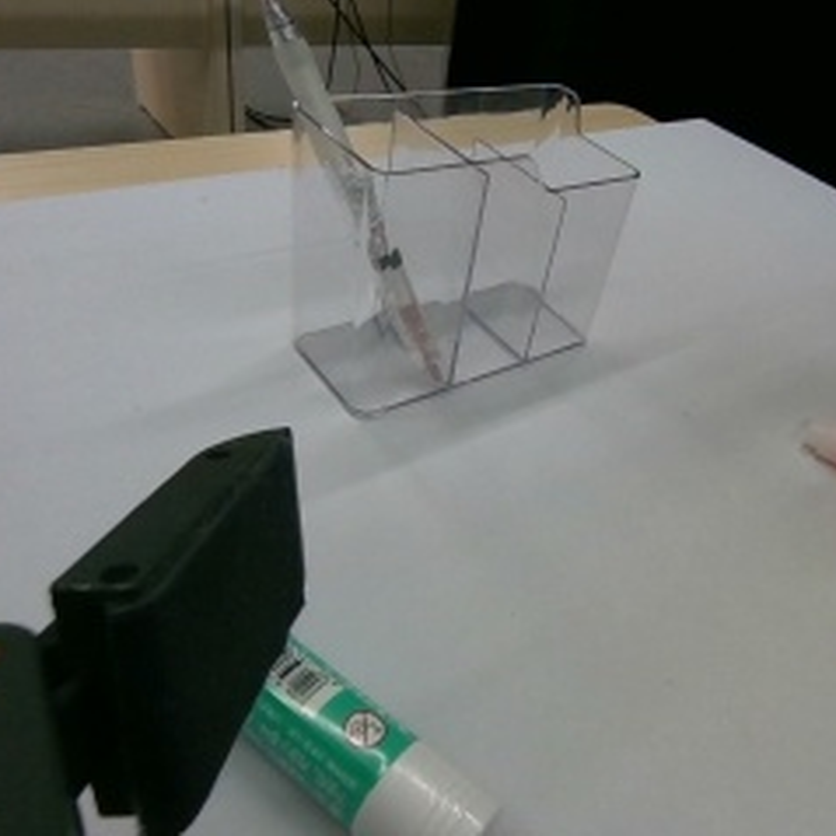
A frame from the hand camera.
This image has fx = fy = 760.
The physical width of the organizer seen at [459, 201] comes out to 13.2cm.
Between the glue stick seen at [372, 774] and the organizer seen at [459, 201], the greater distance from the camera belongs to the organizer.
